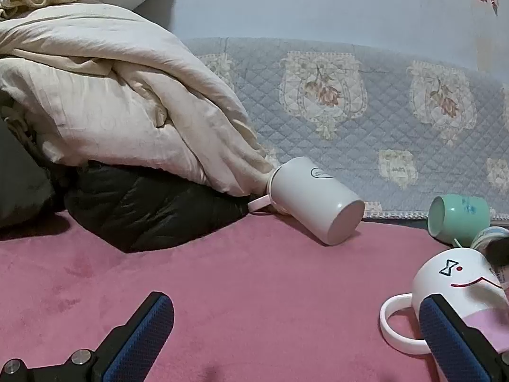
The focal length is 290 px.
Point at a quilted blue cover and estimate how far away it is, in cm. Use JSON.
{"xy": [407, 130], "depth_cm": 59.0}
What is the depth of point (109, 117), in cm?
26.7
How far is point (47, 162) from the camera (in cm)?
28.8
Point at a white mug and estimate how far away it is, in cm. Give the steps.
Pixel: (299, 190)
Opposite edges: (269, 177), (348, 236)
Span in pixels = sqrt((348 - 269)^2 + (236 - 177)^2) = 99 px
Physical span: about 13.4 cm
Distance = focal length * physical span / span in pixels = 290 * 13.4 / 99 = 39.3 cm
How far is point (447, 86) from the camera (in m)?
0.58
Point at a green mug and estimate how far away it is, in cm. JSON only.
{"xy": [459, 217], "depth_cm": 41.0}
